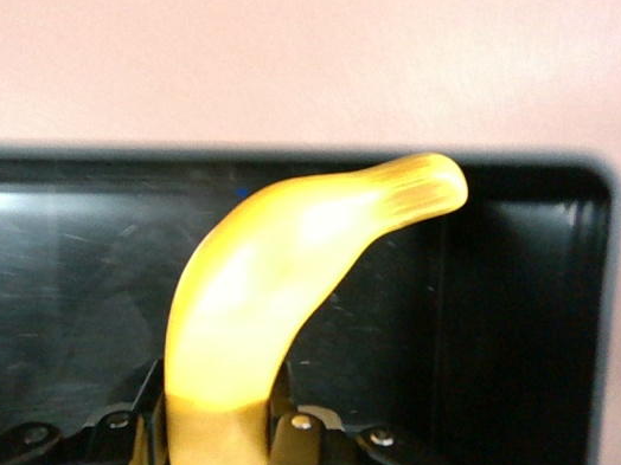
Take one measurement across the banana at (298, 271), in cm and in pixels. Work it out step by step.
Actual size ≈ 10.4 cm
Endpoints: (170, 458), (370, 168)
Size in the image = √((370 - 170)² + (458 - 168)²) = 352 px
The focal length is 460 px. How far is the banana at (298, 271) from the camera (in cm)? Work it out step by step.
Depth = focal length × actual size / size in the image = 460 × 10.4 / 352 = 13.6 cm
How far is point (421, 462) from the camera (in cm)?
10.1
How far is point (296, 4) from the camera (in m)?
0.218
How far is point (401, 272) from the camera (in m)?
0.227
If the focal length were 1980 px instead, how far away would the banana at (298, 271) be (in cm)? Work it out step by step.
Depth = focal length × actual size / size in the image = 1980 × 10.4 / 352 = 58.5 cm
